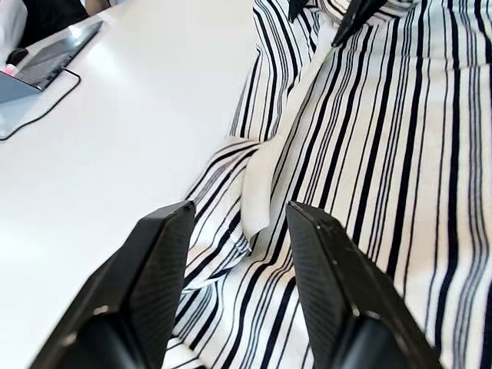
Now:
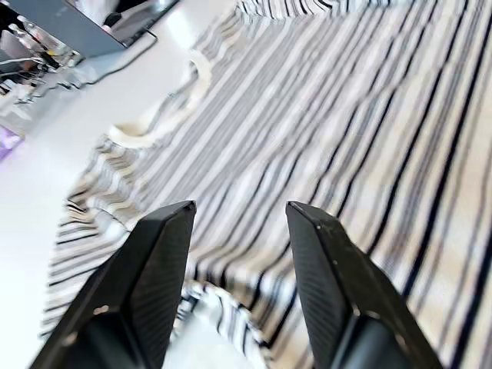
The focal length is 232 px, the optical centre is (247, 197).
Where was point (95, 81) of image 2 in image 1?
[8, 136]
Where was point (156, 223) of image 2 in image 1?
on the gripper
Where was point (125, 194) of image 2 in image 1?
hidden
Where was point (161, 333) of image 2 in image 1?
on the gripper
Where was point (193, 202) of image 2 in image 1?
on the gripper
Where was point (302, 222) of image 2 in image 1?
on the gripper
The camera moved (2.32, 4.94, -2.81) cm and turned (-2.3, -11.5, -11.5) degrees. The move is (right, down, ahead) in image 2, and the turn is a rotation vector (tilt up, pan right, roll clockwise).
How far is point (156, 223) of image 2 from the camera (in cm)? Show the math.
Match in image 1: it moves with the camera, so can't triangulate
Depth by eye ≈ 7.1 cm
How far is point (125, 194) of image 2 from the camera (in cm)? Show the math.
Match in image 1: hidden, so can't triangulate
Depth by eye ≈ 25.3 cm
